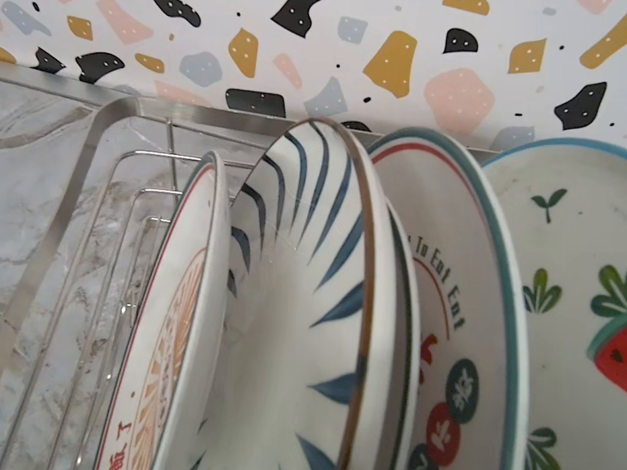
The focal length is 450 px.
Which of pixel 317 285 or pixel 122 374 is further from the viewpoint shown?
pixel 122 374

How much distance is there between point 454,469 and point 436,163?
90 mm

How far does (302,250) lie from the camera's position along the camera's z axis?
6.39 inches

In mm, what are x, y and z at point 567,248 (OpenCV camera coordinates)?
(102, 5, 187)

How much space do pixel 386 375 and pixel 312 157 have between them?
0.093 metres

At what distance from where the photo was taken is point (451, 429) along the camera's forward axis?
0.127 metres

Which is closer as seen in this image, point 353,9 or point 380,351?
point 380,351

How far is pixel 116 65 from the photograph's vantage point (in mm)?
413

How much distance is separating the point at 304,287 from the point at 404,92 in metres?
0.277

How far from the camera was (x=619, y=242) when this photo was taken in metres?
0.166

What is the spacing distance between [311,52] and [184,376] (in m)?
0.311

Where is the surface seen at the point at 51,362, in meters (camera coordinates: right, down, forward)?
(-0.166, 0.076, 0.279)

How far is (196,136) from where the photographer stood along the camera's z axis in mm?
397

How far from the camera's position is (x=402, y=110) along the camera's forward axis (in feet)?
1.311

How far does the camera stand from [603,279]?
0.554ft

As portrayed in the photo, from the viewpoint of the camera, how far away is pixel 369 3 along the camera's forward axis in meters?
0.334

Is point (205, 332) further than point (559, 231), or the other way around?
point (559, 231)
